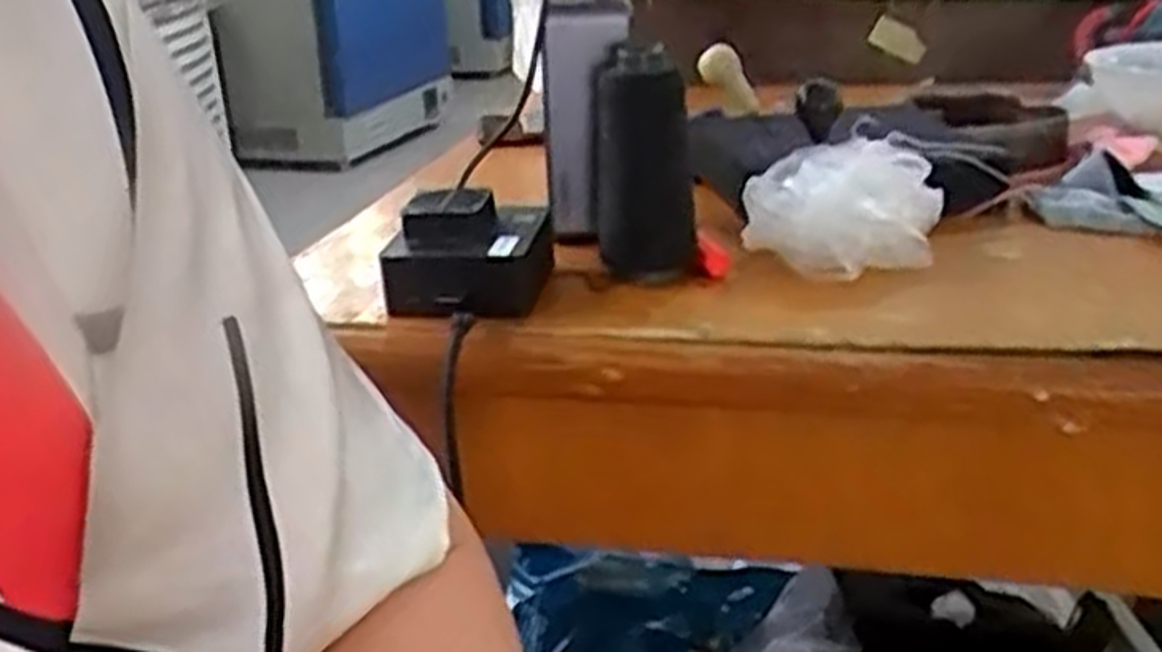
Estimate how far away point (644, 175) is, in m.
0.576
